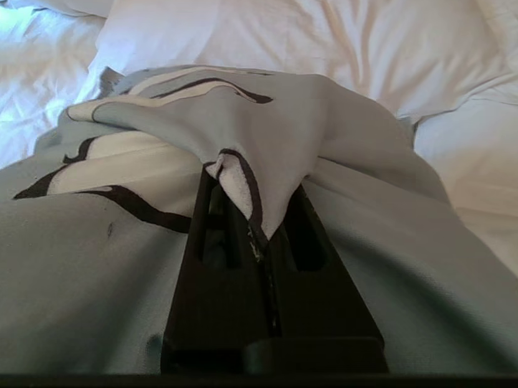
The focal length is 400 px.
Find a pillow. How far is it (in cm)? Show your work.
Pixel: (373, 22)
Endpoints: (113, 9), (495, 36)
Size in the image = √((495 - 113)² + (36 - 9)²) = 383 px
Actual size ≈ 67.8 cm
Distance = focal length × actual size / size in the image = 400 × 67.8 / 383 = 70.8 cm
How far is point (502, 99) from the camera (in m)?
0.60
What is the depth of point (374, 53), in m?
0.67
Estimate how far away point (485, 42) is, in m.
0.64
